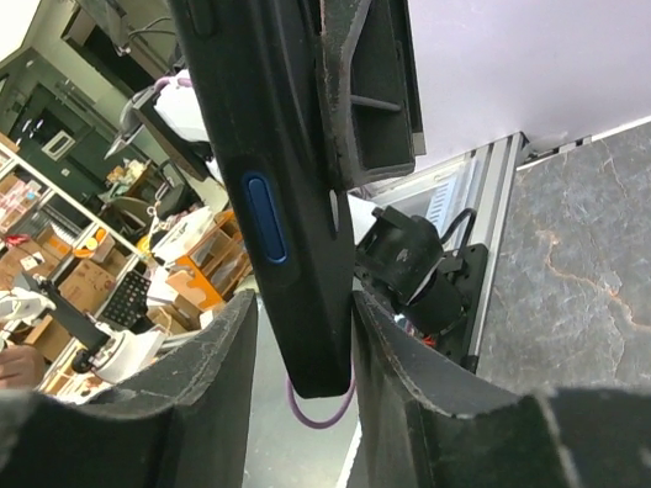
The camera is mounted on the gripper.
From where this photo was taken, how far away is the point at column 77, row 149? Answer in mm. ~4599 mm
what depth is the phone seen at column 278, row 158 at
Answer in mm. ~79 mm
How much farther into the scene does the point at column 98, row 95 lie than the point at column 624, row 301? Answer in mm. ~4281 mm
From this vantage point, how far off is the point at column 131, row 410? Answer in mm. ~62 mm
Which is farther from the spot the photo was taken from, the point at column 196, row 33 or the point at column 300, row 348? the point at column 300, row 348
